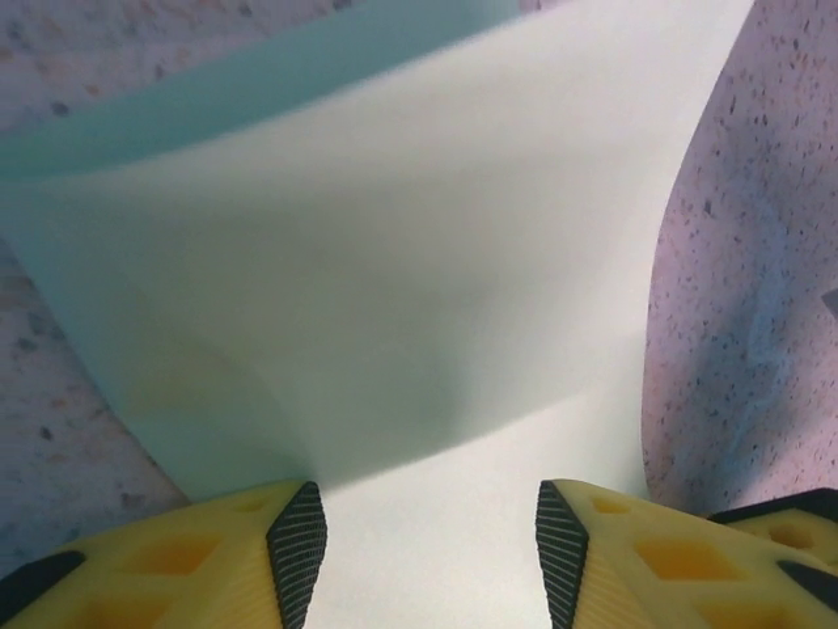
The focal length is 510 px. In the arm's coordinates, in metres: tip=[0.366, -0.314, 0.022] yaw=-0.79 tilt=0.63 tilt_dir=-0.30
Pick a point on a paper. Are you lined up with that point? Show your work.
Paper: pixel (393, 262)
Going straight down, the gripper lands at: (396, 475)
Offset right in the image ≈ 0.000 m
Offset up in the image ≈ 0.042 m
Image right, in the arm's axes = (cos(yaw), sin(yaw)) = (cos(-0.79), sin(-0.79)) = (0.704, -0.710)
Image up, in the arm's axes = (-sin(yaw), cos(yaw)) = (0.710, 0.704)
Move = offset right * image right + offset up * image up = 0.000 * (0.704, -0.710) + 0.042 * (0.710, 0.704) = (0.030, 0.030) m
Target = tip + move = (0.366, -0.314) + (0.030, 0.030) = (0.396, -0.284) m
Distance to move = sqrt(0.030^2 + 0.030^2) = 0.042 m
Lined up (within 0.02 m)? 0.042 >= 0.02, so no
